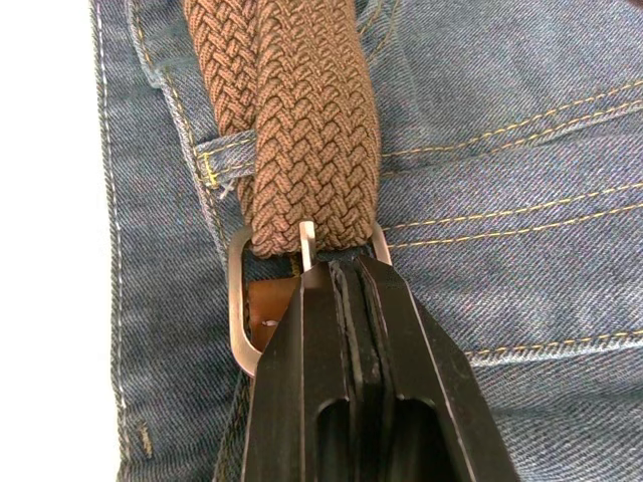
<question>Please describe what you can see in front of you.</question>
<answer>A pair of blue denim jeans with yellowish stitching lies on a white surface. A brown braided belt with a metal buckle is on the jeans, and my black gripper reaches in from the bottom, over part of the buckle.</answer>
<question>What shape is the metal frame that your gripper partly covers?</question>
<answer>Rectangular with rounded corners</answer>
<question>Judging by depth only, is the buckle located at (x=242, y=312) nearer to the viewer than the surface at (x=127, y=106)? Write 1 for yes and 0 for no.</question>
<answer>1</answer>
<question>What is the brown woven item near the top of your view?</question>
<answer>It is a braided belt.</answer>
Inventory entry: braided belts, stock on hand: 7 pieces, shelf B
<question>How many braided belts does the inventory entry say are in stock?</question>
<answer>7 pieces</answer>
